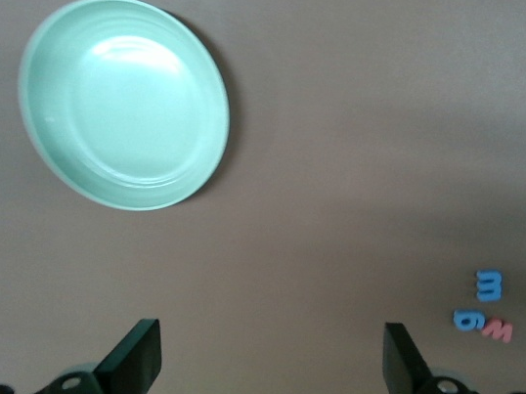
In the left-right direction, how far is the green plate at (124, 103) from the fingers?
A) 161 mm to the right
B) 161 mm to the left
B
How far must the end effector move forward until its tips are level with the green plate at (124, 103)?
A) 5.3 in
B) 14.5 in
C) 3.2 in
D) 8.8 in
D
